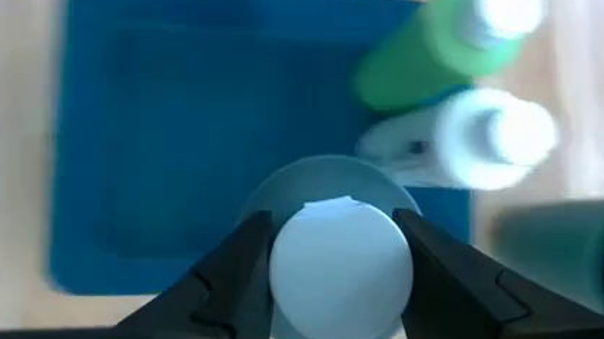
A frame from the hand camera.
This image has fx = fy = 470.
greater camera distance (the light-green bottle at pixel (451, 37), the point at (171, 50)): point at (171, 50)
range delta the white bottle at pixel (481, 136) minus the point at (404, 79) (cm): -5.8
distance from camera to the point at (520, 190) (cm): 37.5
